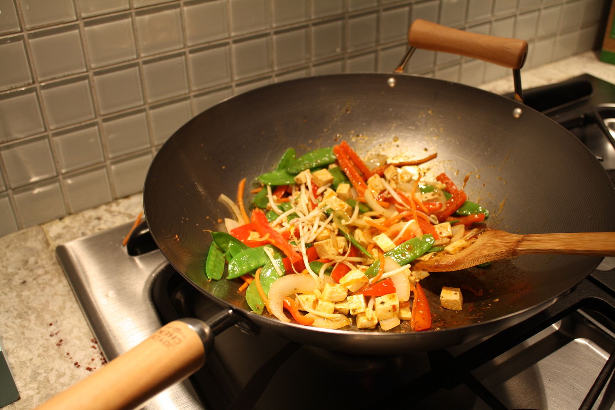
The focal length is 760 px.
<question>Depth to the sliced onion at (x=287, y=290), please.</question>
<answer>The camera is 571 mm from the sliced onion at (x=287, y=290).</answer>
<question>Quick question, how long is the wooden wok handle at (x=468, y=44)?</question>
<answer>Maybe 103 mm.</answer>
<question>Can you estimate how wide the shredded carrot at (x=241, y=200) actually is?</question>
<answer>Around 5 mm, I'd say.</answer>
